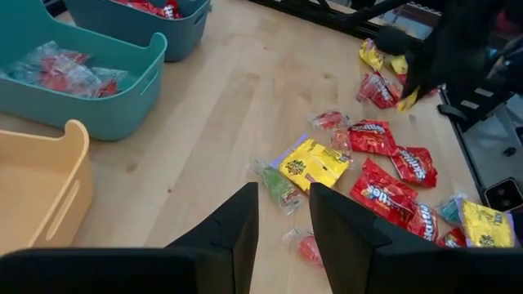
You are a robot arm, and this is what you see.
Which way should the end effector shift to line up with the yellow candy packet at (311, 163), left or right? Answer: right
Which way should the end effector shift to line up with the red candy packet at (413, 159), left or right? Answer: right
Which way should the end effector shift to line up with the darker teal bin at (104, 16), left or right? Answer: left
